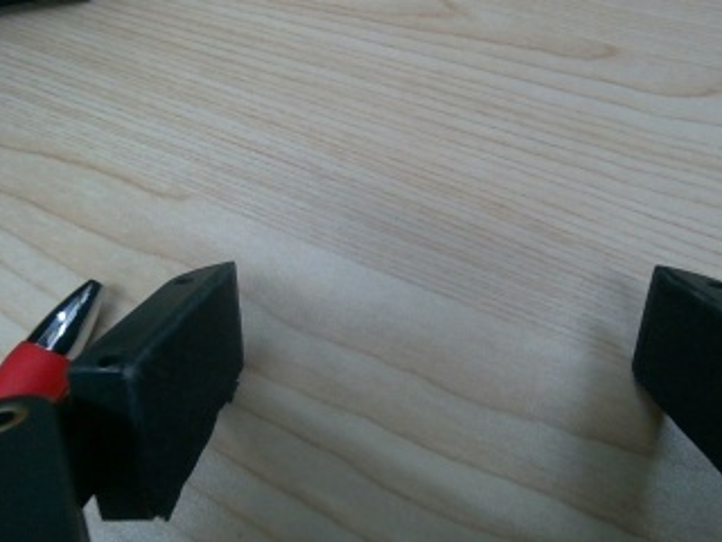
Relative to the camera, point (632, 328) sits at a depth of 4 in.
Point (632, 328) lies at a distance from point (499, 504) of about 2 in.
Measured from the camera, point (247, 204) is 5 in away.
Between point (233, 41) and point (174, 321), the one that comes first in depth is point (174, 321).
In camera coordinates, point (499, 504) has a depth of 3 in.
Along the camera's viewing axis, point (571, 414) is 4 in out.
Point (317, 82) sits 5 in from the camera.
